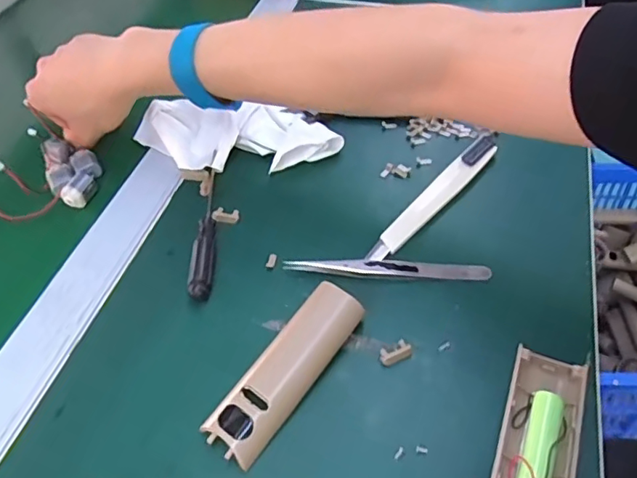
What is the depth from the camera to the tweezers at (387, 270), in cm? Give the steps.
Edge pixels: (281, 265), (491, 273)
Real size across the line of sight ≈ 13.6 cm
Size in the image = sqrt((491 - 281)^2 + (273 - 265)^2) = 210 px
Focal length ≈ 540 px
Distance = focal length * real size / size in the image = 540 * 13.6 / 210 = 35.0 cm
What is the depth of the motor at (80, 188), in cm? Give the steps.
Edge pixels: (90, 175), (67, 206)
Real size across the line of sight ≈ 3.0 cm
Size in the image = sqrt((90 - 67)^2 + (206 - 175)^2) = 39 px
Distance = focal length * real size / size in the image = 540 * 3.0 / 39 = 41.5 cm
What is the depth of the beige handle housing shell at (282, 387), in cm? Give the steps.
Edge pixels: (350, 296), (225, 458)
Real size across the line of sight ≈ 11.4 cm
Size in the image = sqrt((350 - 225)^2 + (458 - 296)^2) = 205 px
Distance = focal length * real size / size in the image = 540 * 11.4 / 205 = 30.0 cm
